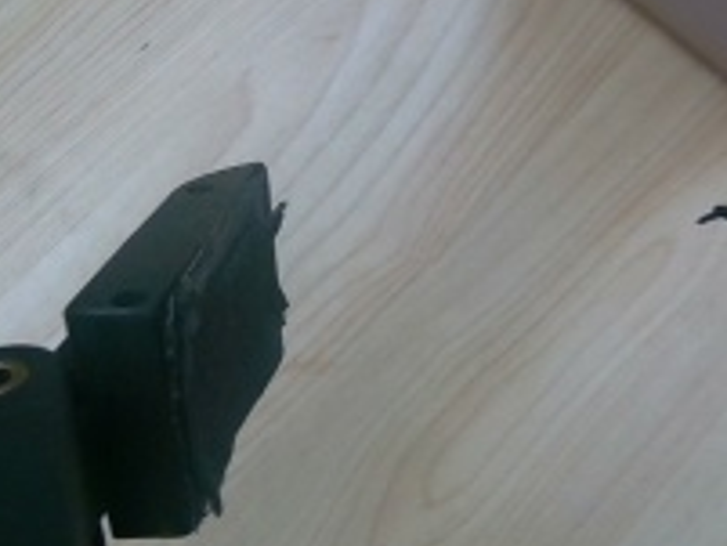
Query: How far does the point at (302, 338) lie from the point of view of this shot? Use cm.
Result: 23.0
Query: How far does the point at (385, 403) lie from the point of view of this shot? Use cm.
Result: 22.4
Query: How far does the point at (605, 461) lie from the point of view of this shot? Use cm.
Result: 21.6
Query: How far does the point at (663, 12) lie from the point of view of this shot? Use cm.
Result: 22.9
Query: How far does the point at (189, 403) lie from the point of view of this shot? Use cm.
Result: 8.1
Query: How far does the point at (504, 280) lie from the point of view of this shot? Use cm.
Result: 22.9
